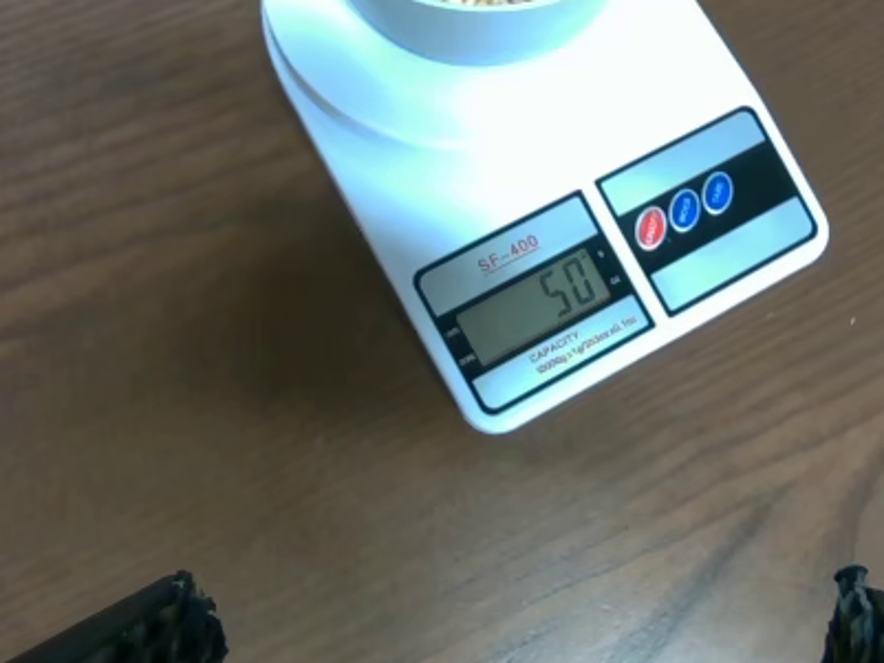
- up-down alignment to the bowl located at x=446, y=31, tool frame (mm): up: 71
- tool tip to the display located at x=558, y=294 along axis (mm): 165
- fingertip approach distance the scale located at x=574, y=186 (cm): 18.5
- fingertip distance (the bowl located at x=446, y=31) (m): 0.176
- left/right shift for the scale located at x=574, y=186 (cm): right: 1.7
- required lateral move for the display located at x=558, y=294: right
